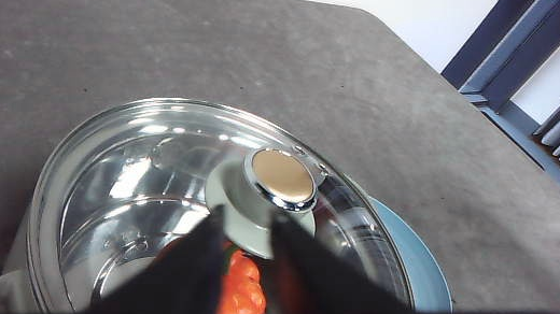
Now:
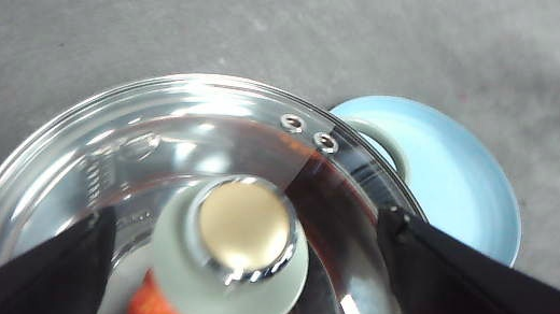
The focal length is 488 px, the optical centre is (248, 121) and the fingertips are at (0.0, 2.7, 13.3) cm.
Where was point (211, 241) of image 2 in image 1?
[261, 179]
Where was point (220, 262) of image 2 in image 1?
[268, 192]
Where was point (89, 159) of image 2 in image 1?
[131, 152]
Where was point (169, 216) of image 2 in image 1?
[220, 174]
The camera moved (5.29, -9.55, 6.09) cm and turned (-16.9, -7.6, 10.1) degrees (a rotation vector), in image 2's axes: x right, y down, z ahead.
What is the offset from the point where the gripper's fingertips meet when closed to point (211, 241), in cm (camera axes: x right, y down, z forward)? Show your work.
Match in image 1: (261, 179)
Lens distortion: small
With the camera's turn undone = (261, 179) rotated by (16.9, 7.6, -10.1) degrees = (324, 25)
Disparity in y = 25 - 241 = -216 px
Pixels from centre = 25 - 121 = -96 px
Depth = (focal length * move down - pixels from centre * move ahead) / disparity = (488 * (-9.55) - (-96) * 6.09) / (-216) = (-4660.4 - (-584.64)) / (-216) = -4075.76 / (-216) = 18.9 cm
Right of the camera = (x - centre x) * depth / focal length = (211 - 248) * 18.9 / 488 = -1.4 cm
Down from the camera = (y - centre y) * depth / focal length = (241 - 121) * 18.9 / 488 = 4.6 cm
Offset = (right, down, depth) - fingertips = (-1.4, 4.6, 18.9) - (0.0, 2.7, 13.3) = (-1.4, 1.9, 5.6) cm
Is that point where the fingertips would close? no
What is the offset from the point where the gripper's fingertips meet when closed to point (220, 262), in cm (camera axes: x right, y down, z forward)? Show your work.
Match in image 1: (268, 192)
Lens distortion: small
With the camera's turn undone = (268, 192) rotated by (16.9, 7.6, -10.1) degrees = (333, 37)
Disparity in y = 37 - 262 = -225 px
Pixels from centre = 37 - 121 = -84 px
Depth = (focal length * move down - pixels from centre * move ahead) / disparity = (488 * (-9.55) - (-84) * 6.09) / (-225) = (-4660.4 - (-511.56)) / (-225) = -4148.84 / (-225) = 18.4 cm
Right of the camera = (x - centre x) * depth / focal length = (220 - 248) * 18.4 / 488 = -1.1 cm
Down from the camera = (y - centre y) * depth / focal length = (262 - 121) * 18.4 / 488 = 5.3 cm
Offset = (right, down, depth) - fingertips = (-1.1, 5.3, 18.4) - (0.0, 2.7, 13.3) = (-1.1, 2.6, 5.1) cm
Is that point where the fingertips would close? no
